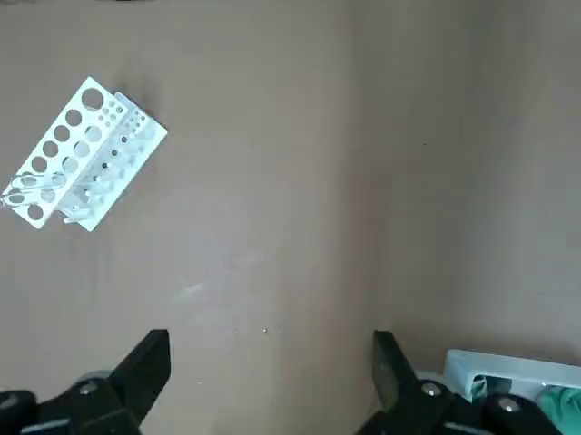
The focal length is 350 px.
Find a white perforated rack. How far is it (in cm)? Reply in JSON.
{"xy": [97, 144], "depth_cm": 48.9}
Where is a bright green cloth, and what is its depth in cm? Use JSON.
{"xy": [559, 402], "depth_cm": 61.4}
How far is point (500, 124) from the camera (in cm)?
58.4
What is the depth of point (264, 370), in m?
0.644
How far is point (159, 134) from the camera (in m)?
0.580
